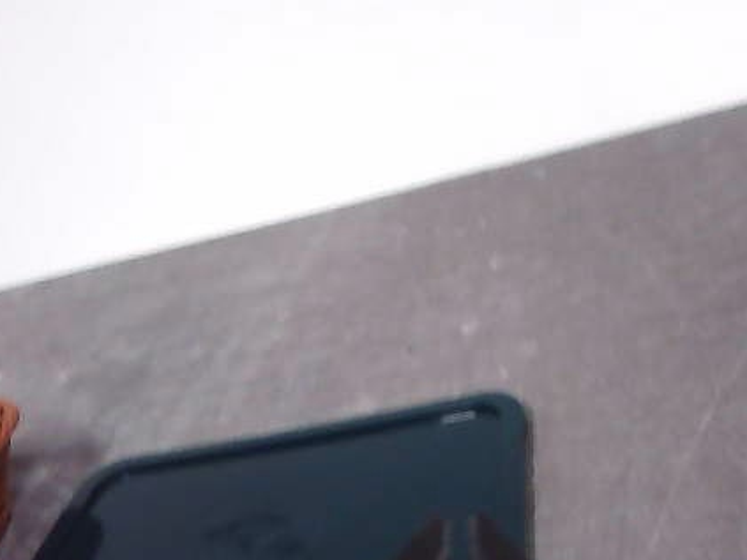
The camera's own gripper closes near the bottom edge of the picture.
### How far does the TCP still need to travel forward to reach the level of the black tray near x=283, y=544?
8.9 inches

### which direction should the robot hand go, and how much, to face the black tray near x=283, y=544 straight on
3.3 inches left, 6.3 inches down

